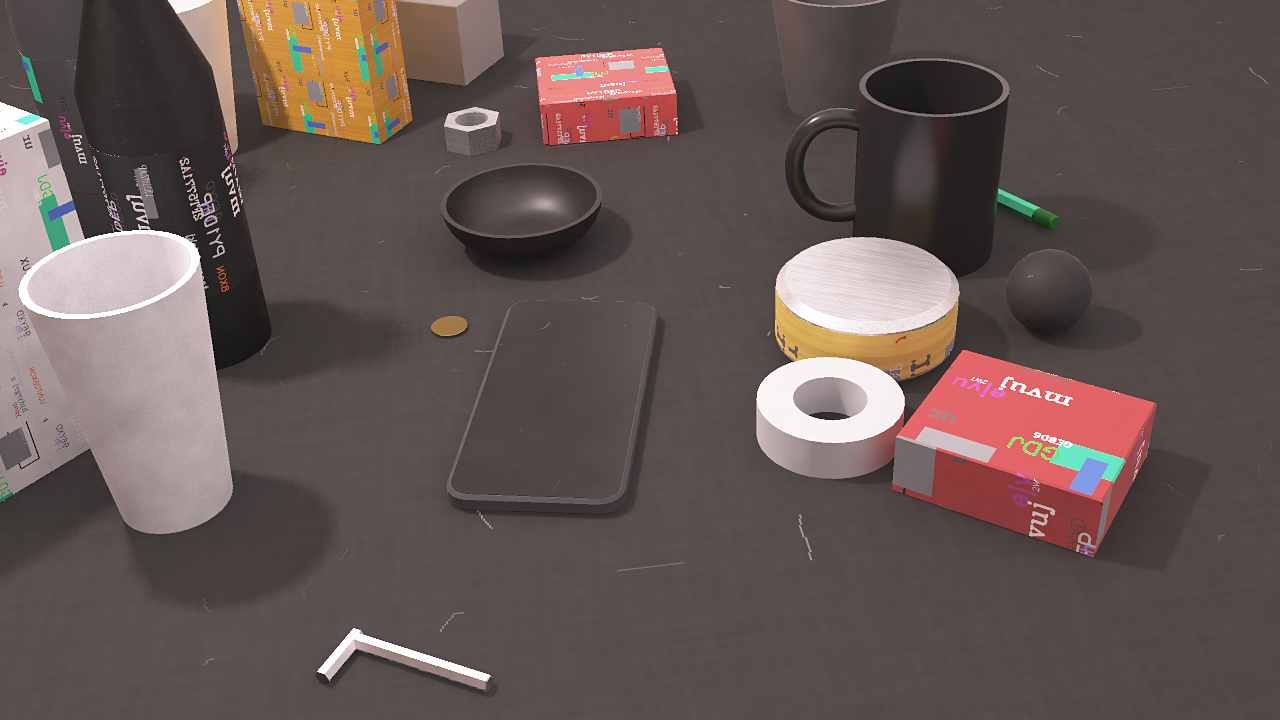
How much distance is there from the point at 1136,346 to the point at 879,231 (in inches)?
5.42

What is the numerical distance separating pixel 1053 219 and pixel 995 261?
48 millimetres

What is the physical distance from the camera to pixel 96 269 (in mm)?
559

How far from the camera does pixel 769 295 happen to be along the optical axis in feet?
2.328

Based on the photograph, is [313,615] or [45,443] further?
[45,443]

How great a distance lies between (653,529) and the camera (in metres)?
0.564

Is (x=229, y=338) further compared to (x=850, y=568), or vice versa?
(x=229, y=338)

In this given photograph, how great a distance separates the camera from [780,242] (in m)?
0.754

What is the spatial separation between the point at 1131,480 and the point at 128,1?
1.515 ft

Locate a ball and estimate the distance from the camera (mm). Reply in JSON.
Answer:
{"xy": [1049, 291], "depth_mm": 644}

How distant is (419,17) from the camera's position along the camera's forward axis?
93.7cm

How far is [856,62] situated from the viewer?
0.851 meters

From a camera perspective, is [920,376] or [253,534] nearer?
[253,534]

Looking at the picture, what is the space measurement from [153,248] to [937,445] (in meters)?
0.323

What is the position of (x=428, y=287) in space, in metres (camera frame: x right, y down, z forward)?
(-0.111, -0.038, 0.731)

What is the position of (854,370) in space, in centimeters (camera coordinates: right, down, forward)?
(9.5, 0.5, 61.8)

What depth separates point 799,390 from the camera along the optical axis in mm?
611

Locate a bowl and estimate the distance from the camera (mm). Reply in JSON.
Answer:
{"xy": [522, 210], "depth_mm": 786}

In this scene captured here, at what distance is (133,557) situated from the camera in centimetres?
56.4
